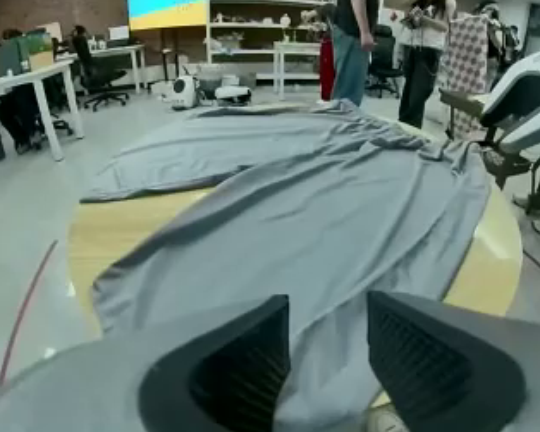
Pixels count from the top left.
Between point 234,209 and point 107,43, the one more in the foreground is point 234,209.
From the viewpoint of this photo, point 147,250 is 23 cm away.
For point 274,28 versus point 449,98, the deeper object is point 274,28.
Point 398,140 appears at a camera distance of 39 cm.
